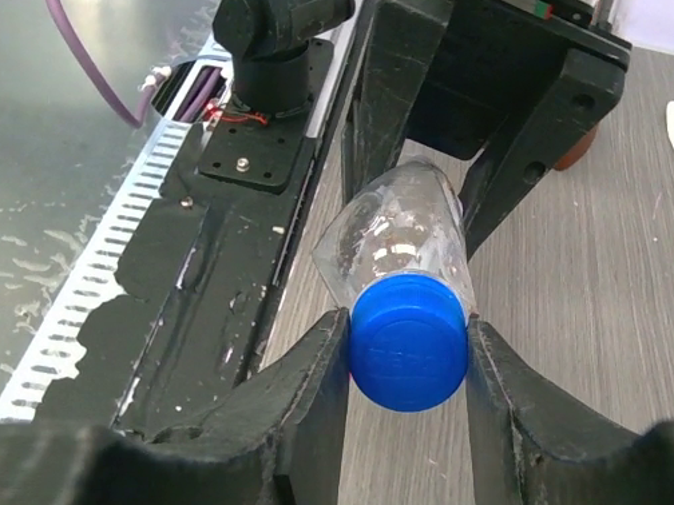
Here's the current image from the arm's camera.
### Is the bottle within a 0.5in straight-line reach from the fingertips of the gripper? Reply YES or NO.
NO

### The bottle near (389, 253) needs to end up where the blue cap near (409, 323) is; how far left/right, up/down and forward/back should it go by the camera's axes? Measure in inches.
right by 0.2in, down by 0.7in, back by 1.3in

